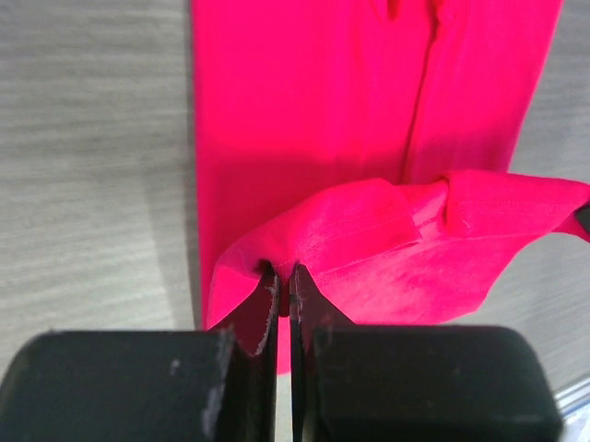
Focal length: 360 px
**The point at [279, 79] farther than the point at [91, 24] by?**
3.6cm

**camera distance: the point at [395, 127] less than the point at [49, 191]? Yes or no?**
no

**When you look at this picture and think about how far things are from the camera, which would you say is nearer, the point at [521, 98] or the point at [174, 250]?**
the point at [174, 250]

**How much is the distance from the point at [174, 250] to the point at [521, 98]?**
26.1cm

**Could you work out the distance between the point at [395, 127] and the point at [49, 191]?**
19.2cm

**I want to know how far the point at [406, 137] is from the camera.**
23.3cm

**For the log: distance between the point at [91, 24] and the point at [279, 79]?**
8.6cm

